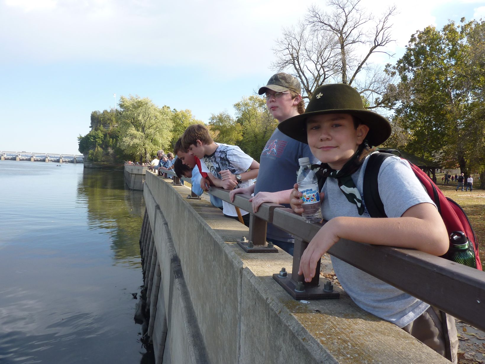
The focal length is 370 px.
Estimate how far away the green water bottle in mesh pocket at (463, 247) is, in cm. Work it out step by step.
Opposite edges: (460, 231), (463, 265)
True size ≈ 12.7 cm
Size in the image = sqrt((463 - 460)^2 + (265 - 231)^2) = 34 px
Distance = focal length * true size / size in the image = 370 * 12.7 / 34 = 138.2 cm
